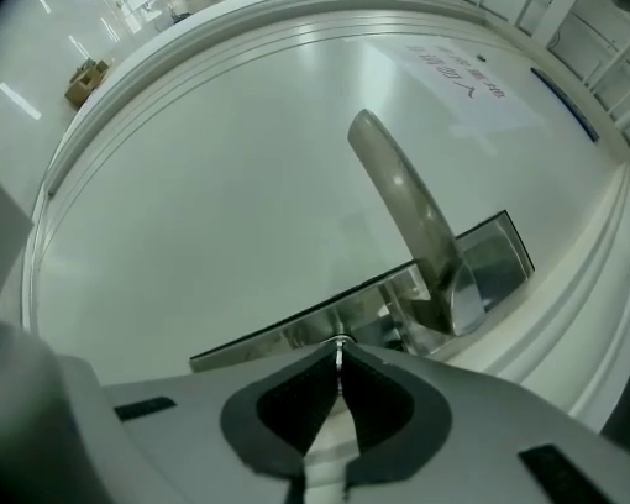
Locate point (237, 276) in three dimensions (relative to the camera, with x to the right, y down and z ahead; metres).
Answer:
(-0.065, 0.020, 0.153)

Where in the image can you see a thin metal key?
(337,351)

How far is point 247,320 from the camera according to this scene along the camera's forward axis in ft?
0.468

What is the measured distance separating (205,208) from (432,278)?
0.656ft

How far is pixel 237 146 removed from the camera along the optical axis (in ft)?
0.620

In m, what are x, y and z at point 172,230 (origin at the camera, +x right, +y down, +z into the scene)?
(-0.151, -0.023, 0.176)

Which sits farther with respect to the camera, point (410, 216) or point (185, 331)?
point (185, 331)

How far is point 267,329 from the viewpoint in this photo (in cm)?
13.9

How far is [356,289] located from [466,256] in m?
0.096

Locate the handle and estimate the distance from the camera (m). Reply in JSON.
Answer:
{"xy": [400, 201], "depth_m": 0.087}

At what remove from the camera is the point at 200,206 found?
0.578 ft

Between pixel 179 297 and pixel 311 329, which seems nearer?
pixel 311 329

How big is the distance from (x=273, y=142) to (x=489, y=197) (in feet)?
0.759

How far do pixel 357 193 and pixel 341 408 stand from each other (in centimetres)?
17.3

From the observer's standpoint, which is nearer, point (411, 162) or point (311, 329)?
point (311, 329)

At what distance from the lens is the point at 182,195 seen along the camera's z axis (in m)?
0.185

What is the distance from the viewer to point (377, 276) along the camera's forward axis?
0.446 ft

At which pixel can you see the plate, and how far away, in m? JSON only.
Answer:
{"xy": [298, 332], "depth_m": 0.130}

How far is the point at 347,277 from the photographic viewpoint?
0.458 ft

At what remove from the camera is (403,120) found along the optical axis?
16.9 centimetres
